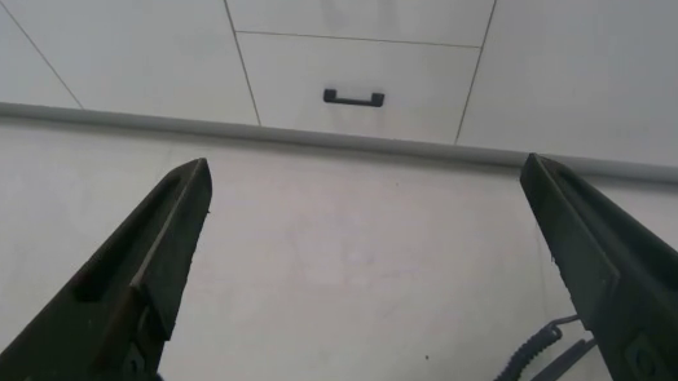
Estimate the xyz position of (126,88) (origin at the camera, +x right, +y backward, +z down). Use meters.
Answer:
(-0.389, -0.765, -0.186)

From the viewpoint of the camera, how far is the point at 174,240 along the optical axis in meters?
0.097

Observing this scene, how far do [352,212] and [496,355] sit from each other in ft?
1.129

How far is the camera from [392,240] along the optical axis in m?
0.779

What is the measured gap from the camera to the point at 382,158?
0.876 m

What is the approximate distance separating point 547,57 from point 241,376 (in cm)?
66.3

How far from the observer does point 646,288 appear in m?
0.078

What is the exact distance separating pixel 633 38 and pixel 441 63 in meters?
0.247

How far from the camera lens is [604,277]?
0.088 m

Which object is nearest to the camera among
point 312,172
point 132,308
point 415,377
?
point 132,308

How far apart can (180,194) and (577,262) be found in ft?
0.315

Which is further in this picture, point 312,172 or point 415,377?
point 312,172

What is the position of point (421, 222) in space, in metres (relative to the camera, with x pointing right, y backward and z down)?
(0.151, -0.796, 0.061)

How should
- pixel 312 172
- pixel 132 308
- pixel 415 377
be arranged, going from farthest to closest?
1. pixel 312 172
2. pixel 415 377
3. pixel 132 308

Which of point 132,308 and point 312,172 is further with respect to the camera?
point 312,172

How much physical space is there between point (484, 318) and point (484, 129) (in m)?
0.318

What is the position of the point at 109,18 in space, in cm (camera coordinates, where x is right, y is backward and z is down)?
(-35.3, -64.2, -26.4)

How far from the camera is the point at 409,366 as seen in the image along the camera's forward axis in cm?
66.4

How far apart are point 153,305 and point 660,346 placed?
0.095m

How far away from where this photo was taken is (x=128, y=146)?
90.4 cm

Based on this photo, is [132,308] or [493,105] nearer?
[132,308]

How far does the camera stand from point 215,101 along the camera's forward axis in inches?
30.10

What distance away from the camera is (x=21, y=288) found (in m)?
0.745
